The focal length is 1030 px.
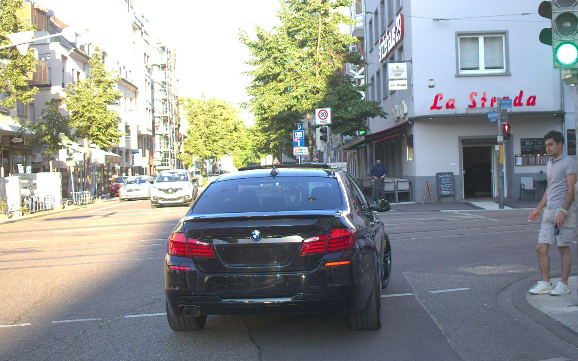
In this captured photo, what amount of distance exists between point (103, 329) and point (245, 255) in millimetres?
2212

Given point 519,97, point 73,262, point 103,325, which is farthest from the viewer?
point 519,97

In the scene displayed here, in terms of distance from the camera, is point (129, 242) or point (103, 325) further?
point (129, 242)

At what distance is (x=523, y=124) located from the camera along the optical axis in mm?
38842

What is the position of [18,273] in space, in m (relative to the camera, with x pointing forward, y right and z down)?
(14.95, -3.90, 1.39)

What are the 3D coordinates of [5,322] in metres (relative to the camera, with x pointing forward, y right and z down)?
(10.23, -2.79, 1.43)

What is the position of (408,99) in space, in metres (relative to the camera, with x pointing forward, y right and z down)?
(43.91, 5.18, -3.27)

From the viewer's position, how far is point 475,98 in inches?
1530

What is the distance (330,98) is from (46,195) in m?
13.9

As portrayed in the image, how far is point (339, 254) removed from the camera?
8.04 metres

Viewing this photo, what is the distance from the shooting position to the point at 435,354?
26.5 ft

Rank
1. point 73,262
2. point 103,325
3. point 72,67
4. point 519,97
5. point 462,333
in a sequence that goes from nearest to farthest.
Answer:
point 462,333
point 103,325
point 73,262
point 519,97
point 72,67

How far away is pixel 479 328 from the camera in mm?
9257

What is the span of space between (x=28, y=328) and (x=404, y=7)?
3641 centimetres

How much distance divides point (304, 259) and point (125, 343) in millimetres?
1856

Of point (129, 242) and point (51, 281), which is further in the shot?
point (129, 242)

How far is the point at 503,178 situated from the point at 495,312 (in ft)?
104

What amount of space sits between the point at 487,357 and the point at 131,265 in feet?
28.2

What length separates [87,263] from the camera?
16.2 m

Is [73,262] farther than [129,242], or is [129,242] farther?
[129,242]

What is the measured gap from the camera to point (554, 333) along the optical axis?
29.4ft

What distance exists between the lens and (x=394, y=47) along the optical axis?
1890 inches

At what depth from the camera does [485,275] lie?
523 inches
